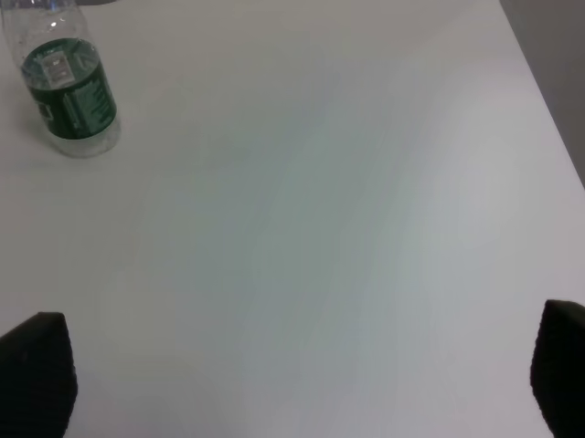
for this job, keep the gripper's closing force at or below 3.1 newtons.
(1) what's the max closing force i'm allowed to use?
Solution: 3.1 newtons
(2) Report the depth value at the surface at [383, 297].
Solution: 38.8 cm
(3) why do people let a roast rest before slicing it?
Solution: resting lets the juices settle back into the meat so fewer run out when you cut it.
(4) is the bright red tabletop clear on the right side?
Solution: it's clear there, but the tabletop is white, not red
(5) Now determine: the surface at [14, 347] or the surface at [75, 293], which is farther from the camera?
Solution: the surface at [75, 293]
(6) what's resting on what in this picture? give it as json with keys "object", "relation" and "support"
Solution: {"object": "bottle", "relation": "on", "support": "table"}
(7) Tell me how far into the scene the bottle at pixel [69, 88] sits, measured from the camera.
Solution: 38.1 cm
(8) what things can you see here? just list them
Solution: a bottle, a white table, black gripper fingers
